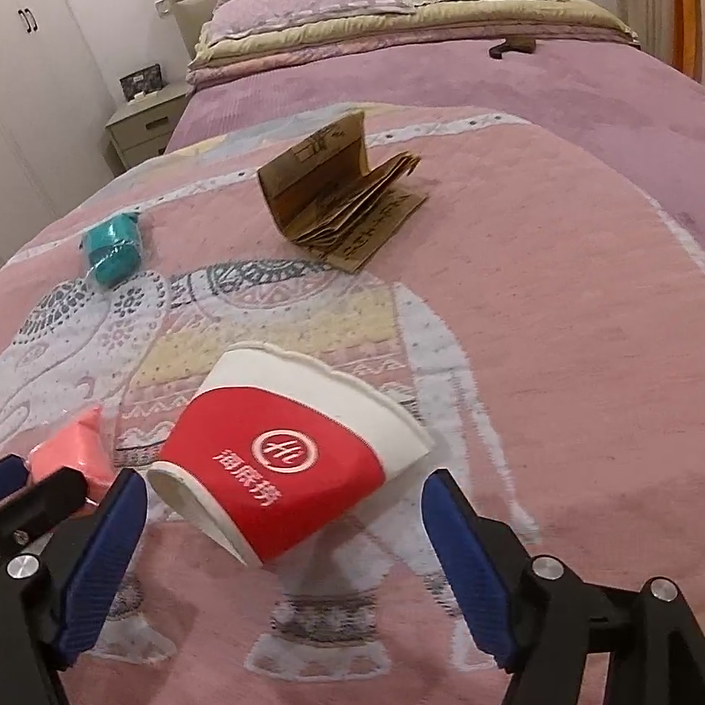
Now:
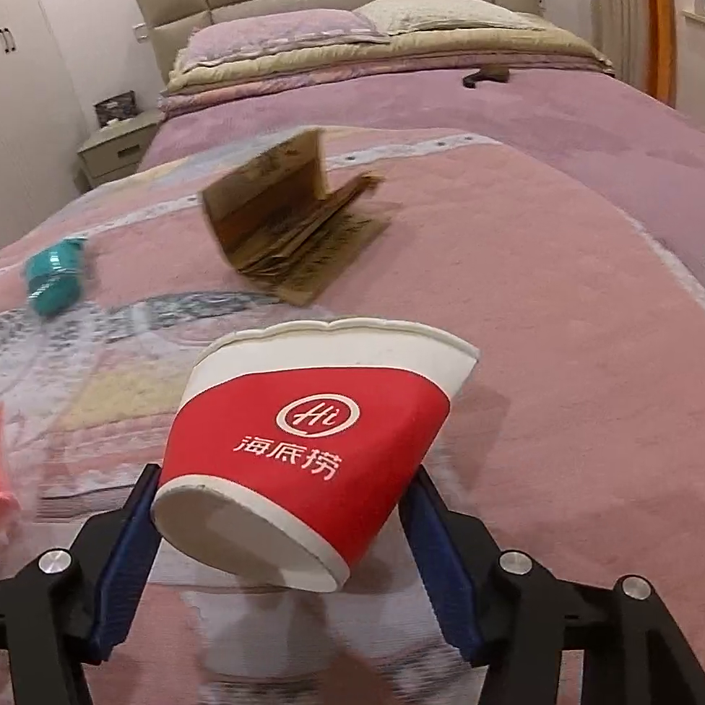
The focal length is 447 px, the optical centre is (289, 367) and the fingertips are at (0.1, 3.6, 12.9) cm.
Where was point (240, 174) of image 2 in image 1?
[293, 155]
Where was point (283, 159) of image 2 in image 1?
[330, 140]
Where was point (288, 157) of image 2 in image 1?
[335, 138]
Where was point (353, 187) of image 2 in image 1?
[394, 165]
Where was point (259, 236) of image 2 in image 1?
[310, 209]
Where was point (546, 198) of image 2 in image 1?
[569, 176]
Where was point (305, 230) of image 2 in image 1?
[352, 205]
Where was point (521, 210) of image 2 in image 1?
[546, 188]
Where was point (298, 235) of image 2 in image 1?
[347, 210]
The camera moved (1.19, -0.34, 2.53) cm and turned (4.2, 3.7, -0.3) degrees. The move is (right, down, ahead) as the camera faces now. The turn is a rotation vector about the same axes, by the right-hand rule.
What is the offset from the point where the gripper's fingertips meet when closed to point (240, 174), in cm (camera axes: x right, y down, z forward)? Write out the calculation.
Match in image 1: (293, 155)
Lens distortion: too large to triangulate
Estimated depth ~ 20.2 cm
Right of the camera ~ -2.4 cm
Down from the camera ~ -9.4 cm
Offset = (right, down, depth) - fingertips = (-2.4, -9.4, 20.2) - (0.1, 3.6, 12.9) = (-2.5, -13.0, 7.3) cm
If I closed now, would that point be between the fingertips? no
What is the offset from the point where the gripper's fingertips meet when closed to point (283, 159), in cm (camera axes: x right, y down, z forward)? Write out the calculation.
Match in image 1: (330, 140)
Lens distortion: too large to triangulate
Estimated depth ~ 21.1 cm
Right of the camera ~ -0.3 cm
Down from the camera ~ -10.6 cm
Offset = (right, down, depth) - fingertips = (-0.3, -10.6, 21.1) - (0.1, 3.6, 12.9) = (-0.4, -14.2, 8.2) cm
If I closed now, would that point be between the fingertips? no
